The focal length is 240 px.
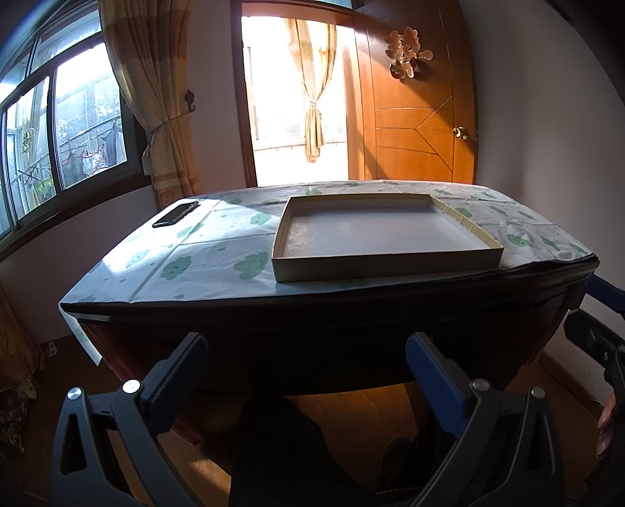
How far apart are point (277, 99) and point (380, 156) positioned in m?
1.948

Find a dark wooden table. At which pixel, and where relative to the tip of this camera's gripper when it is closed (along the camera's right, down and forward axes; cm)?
(332, 312), offset (2.6, 1.0, 10.1)

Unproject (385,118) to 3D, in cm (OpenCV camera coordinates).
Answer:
(46.0, -86.4, 113.8)

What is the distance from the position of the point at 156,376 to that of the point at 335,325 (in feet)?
0.621

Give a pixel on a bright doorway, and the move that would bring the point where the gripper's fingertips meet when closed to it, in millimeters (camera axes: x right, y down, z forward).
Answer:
(297, 117), offset (-109, -1923, 2455)

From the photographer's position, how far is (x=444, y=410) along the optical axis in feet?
0.237

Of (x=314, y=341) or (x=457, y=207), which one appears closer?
(x=314, y=341)

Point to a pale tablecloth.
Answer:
[203, 257]

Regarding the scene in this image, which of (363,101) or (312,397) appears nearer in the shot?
(312,397)

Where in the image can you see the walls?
(547, 137)

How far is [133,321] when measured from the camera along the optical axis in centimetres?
25.0

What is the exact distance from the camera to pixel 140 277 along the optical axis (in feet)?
0.975

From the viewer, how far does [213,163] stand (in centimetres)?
108.7

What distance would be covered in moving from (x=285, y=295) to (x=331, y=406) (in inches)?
25.34

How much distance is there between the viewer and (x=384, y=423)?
0.620 m

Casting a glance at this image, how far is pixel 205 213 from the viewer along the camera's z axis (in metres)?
0.514

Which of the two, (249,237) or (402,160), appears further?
(402,160)

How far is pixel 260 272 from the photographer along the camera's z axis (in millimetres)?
281

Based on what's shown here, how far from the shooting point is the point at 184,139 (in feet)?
3.027

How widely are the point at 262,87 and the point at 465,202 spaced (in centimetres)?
284.6

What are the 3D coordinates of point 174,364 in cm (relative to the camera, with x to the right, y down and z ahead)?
(-5.2, 3.9, 7.9)

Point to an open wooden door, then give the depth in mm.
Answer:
(422, 117), 923 mm
